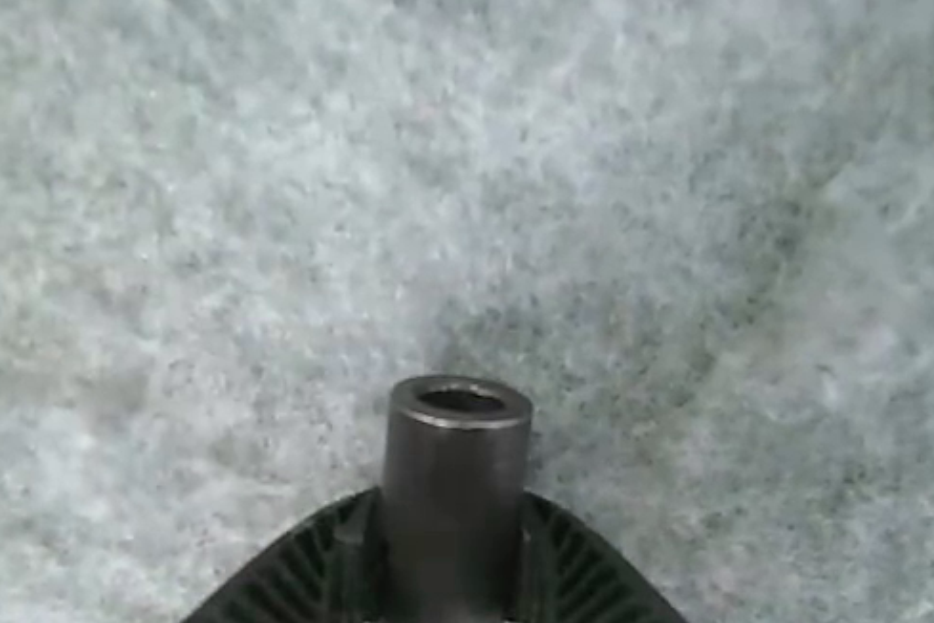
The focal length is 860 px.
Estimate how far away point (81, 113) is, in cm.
11.7
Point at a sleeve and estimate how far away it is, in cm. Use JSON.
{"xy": [457, 465], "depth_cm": 10.6}
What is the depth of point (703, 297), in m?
0.12
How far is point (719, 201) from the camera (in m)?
0.12
